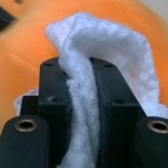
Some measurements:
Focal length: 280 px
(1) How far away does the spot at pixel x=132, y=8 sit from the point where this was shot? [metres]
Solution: 0.140
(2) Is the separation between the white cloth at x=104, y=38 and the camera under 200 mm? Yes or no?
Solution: Yes.
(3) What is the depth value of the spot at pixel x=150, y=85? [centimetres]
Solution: 11.1
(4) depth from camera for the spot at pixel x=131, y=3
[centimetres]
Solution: 14.5
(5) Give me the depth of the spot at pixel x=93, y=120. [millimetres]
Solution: 86
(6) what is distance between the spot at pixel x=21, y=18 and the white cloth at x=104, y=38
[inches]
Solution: 1.9
